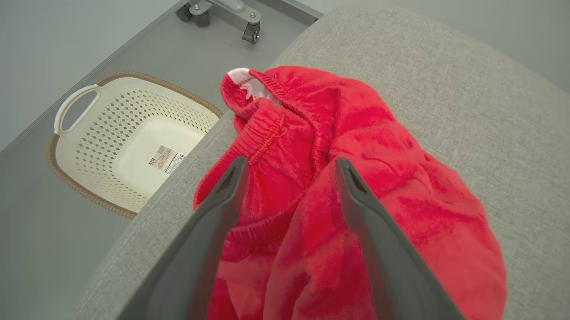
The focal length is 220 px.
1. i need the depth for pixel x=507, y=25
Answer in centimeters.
The distance between the camera and pixel x=507, y=25 comes out to 40.6 centimetres.
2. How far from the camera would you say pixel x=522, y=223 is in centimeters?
From the viewpoint of this photo, pixel x=522, y=223 is 14.2 centimetres away.
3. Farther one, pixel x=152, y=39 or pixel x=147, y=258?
Between pixel x=152, y=39 and pixel x=147, y=258, the one lying at greater depth is pixel x=152, y=39.
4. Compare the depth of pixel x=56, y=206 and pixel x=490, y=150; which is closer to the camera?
In the depth comparison of pixel x=56, y=206 and pixel x=490, y=150, the closer one is pixel x=490, y=150.
